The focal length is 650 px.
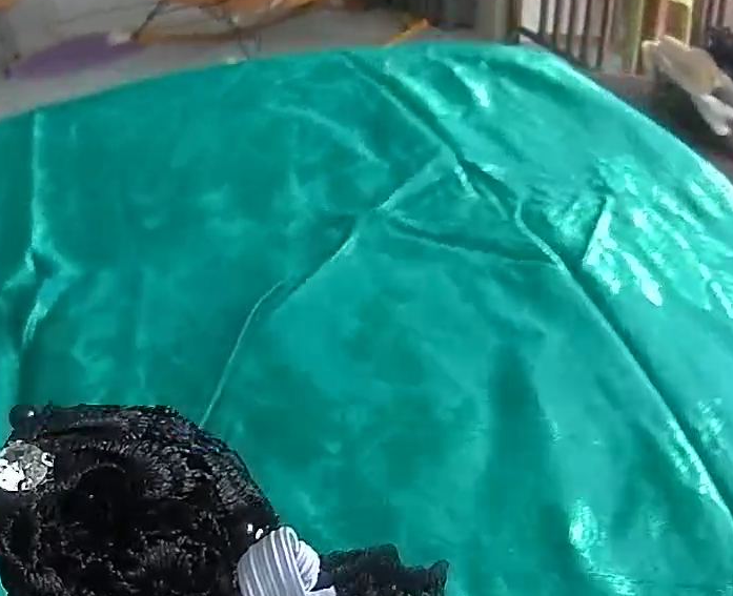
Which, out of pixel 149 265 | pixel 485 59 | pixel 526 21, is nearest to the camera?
pixel 149 265

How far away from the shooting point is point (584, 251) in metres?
0.31

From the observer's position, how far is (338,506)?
19.3cm

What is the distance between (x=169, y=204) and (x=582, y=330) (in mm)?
208

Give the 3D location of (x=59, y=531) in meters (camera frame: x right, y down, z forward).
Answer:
(-0.046, 0.034, 0.085)

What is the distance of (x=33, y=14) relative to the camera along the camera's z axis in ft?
7.19

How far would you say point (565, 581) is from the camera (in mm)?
177

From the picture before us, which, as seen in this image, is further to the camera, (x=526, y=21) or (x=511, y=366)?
(x=526, y=21)

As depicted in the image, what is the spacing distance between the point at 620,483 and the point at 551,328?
2.92 inches

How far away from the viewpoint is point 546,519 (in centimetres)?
19.3

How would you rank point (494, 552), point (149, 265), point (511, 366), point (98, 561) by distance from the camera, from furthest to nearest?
1. point (149, 265)
2. point (511, 366)
3. point (494, 552)
4. point (98, 561)

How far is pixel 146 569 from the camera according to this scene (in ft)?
0.28

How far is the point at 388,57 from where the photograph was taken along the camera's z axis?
0.51m

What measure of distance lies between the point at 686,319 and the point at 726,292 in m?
0.05

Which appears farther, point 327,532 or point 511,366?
point 511,366

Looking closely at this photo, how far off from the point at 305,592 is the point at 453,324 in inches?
6.90

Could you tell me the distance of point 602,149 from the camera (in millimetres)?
405

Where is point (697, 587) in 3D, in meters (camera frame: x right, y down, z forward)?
(0.113, 0.082, 0.177)

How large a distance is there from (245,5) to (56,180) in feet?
4.92

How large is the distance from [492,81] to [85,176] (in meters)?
0.31

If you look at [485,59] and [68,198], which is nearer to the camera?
[68,198]

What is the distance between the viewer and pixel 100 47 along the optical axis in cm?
215.0

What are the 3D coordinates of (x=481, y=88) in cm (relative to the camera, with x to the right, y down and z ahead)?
(9.1, -15.8, 46.8)
